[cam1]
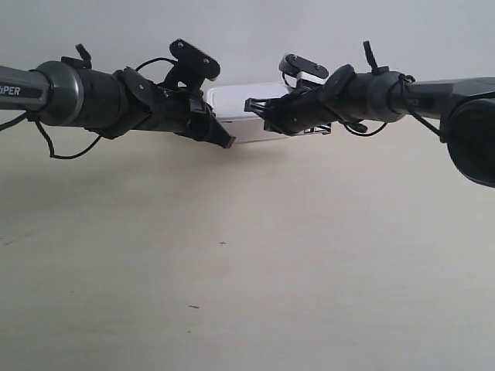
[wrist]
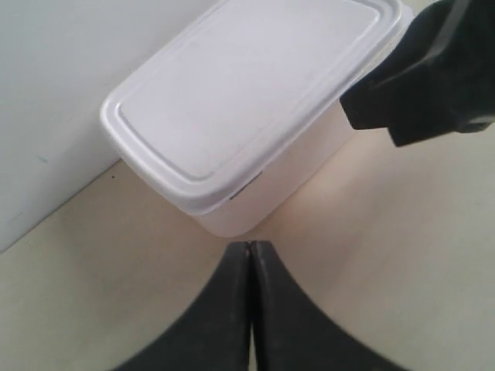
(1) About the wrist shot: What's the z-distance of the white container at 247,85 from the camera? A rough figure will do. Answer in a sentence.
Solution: Along the camera's viewing axis, the white container at 247,85 is 23 centimeters out.
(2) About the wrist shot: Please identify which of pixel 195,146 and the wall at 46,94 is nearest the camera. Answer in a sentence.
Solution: Weighing pixel 195,146 against the wall at 46,94 for camera distance, the nearer is pixel 195,146.
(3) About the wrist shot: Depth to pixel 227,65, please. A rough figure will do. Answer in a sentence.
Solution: The picture puts pixel 227,65 at a depth of 24 centimeters.
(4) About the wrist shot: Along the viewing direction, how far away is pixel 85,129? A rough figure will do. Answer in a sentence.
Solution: Pixel 85,129 sits 28 centimeters from the camera.
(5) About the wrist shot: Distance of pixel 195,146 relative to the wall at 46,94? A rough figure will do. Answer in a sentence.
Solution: From the wall at 46,94 to pixel 195,146 it is 11 centimeters.
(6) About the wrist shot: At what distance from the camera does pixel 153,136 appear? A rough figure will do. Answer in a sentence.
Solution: Pixel 153,136 has a depth from the camera of 23 centimeters.
